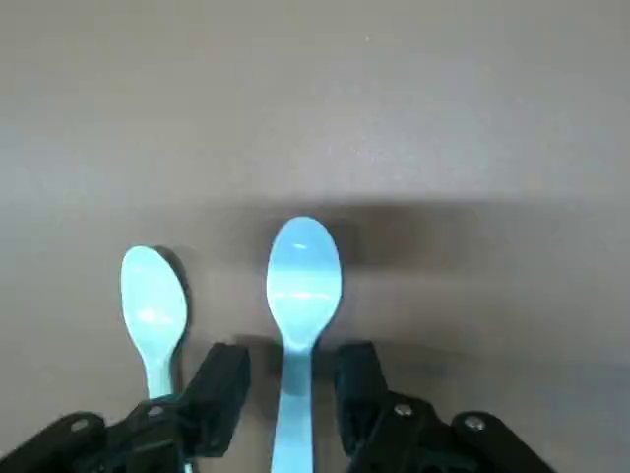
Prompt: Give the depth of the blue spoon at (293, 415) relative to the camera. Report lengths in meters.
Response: 0.162

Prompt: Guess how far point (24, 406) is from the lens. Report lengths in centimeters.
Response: 20.6

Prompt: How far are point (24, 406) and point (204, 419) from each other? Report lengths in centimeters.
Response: 16.8

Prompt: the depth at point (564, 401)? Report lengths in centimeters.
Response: 15.5

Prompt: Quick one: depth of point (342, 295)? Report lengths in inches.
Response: 6.6

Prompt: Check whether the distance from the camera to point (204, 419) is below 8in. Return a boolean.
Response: True

